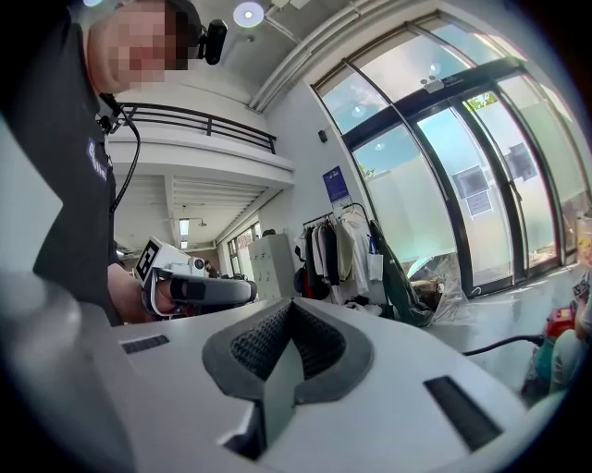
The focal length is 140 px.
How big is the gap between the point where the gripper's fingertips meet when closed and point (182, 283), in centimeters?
12.3

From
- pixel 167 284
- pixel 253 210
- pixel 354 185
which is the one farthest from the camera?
pixel 253 210

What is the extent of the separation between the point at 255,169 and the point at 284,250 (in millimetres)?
1475

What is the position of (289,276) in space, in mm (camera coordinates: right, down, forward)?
(-65, 816, 2460)

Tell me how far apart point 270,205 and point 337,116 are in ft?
7.226

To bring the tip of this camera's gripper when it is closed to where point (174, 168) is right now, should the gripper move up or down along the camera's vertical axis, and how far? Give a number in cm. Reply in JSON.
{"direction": "up", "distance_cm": 80.0}

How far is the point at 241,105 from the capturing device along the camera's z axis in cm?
255.9

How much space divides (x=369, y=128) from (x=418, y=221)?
1.479 meters

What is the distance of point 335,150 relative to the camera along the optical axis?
1.825 metres

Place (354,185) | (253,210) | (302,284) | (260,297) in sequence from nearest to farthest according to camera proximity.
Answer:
(354,185) < (302,284) < (260,297) < (253,210)

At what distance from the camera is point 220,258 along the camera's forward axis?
18.461 feet

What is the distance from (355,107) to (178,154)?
274.1 cm

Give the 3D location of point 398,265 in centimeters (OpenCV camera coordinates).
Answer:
(105.8, 34.1, 118.9)

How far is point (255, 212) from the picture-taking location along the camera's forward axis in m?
3.510

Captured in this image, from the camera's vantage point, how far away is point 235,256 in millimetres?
5422

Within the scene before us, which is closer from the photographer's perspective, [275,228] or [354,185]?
[354,185]

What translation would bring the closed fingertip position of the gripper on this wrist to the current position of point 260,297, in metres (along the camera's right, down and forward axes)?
(-0.677, 1.357, 2.664)

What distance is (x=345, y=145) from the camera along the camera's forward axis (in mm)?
1911

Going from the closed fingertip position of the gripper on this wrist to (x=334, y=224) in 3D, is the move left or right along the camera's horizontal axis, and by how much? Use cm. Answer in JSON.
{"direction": "right", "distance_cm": 50.2}

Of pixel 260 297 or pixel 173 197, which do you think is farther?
pixel 260 297

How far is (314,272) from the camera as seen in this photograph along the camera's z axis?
166.5cm

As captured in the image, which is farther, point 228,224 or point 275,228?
point 228,224

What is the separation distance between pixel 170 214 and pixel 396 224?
13.110 ft

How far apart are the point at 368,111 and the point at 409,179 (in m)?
1.284

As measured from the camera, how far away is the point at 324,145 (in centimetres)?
194.6

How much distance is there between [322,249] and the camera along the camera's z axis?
5.283 feet

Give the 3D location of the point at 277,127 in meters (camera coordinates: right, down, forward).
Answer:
(-0.329, -2.361, 2.712)
